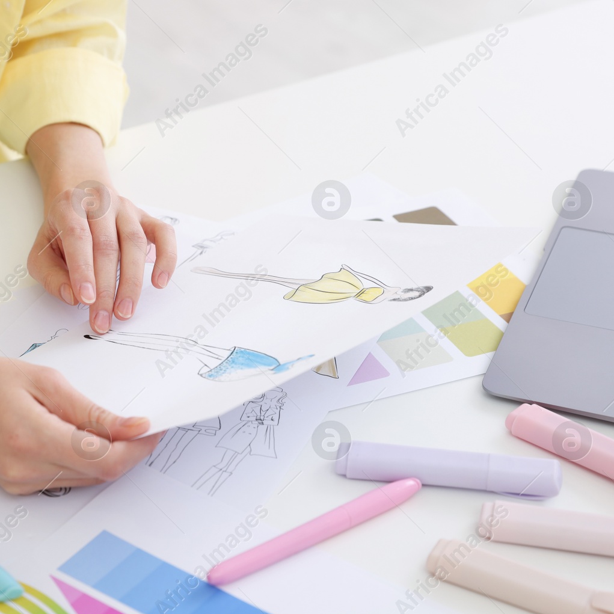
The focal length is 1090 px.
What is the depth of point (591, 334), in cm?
71.9
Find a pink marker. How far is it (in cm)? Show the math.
Position in the image: (314, 531)
Edge pixels: (208, 581), (420, 483)
Span in the image = √((420 - 208)² + (581 - 483)²) = 234 px
Physical span ≈ 13.0 cm
Depth = focal length · physical span / span in the image = 1090 · 13.0 / 234 = 60.6 cm
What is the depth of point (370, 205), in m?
0.88
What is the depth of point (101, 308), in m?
0.73
